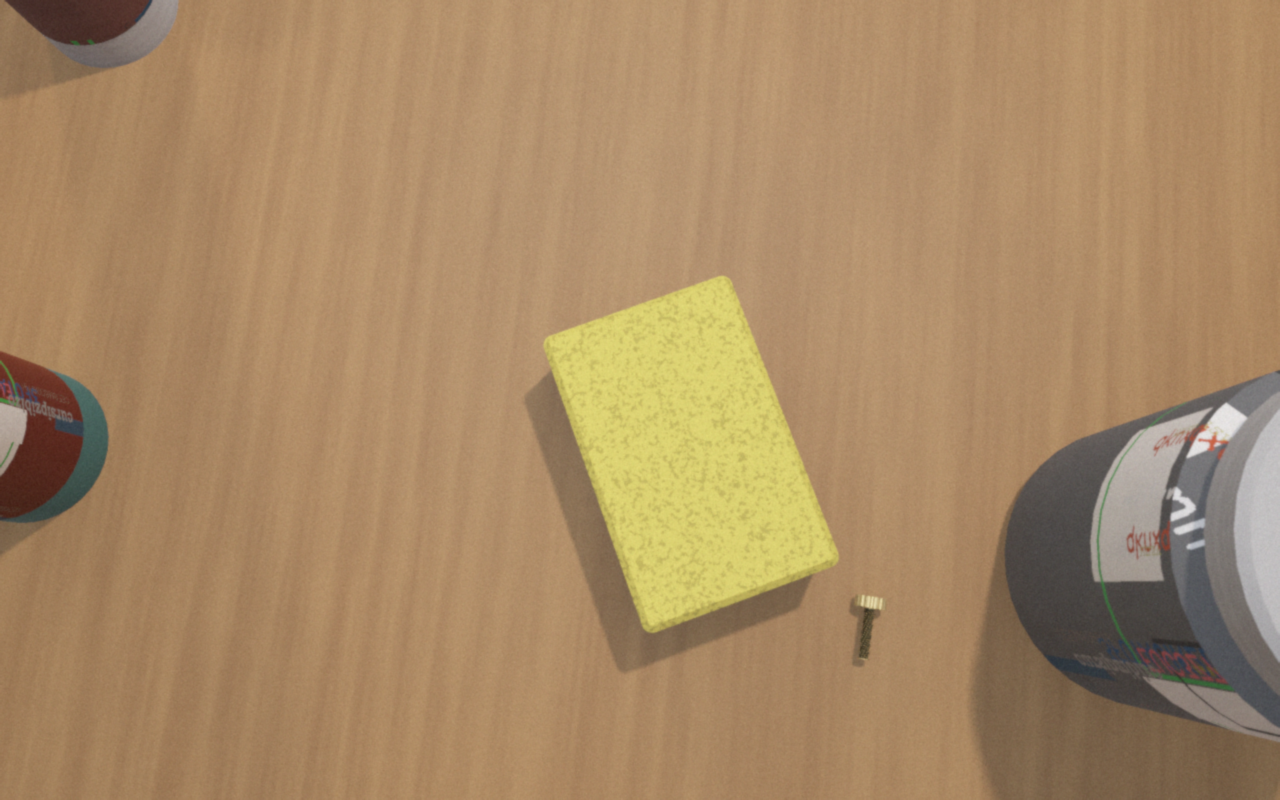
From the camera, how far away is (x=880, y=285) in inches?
13.26

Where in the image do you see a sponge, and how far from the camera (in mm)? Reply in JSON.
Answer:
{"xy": [689, 454], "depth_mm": 290}

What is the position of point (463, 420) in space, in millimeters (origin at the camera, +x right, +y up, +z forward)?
(-57, -7, 330)

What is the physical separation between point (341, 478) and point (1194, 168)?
29.9cm

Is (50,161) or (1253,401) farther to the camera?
(50,161)

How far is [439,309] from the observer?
0.336 meters

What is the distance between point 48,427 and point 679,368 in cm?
18.3

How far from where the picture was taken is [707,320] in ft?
0.975

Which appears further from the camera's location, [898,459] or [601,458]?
[898,459]

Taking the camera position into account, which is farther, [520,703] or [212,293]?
[212,293]

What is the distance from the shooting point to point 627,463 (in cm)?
29.0

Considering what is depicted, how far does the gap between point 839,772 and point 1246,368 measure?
184 millimetres

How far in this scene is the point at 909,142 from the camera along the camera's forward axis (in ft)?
1.134

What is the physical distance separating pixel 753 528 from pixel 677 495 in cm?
2.3

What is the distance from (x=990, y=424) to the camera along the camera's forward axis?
328mm

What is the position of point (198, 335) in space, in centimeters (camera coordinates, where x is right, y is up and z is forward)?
(-14.4, 2.1, 33.5)

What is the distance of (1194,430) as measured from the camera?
0.223m

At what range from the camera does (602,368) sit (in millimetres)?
295
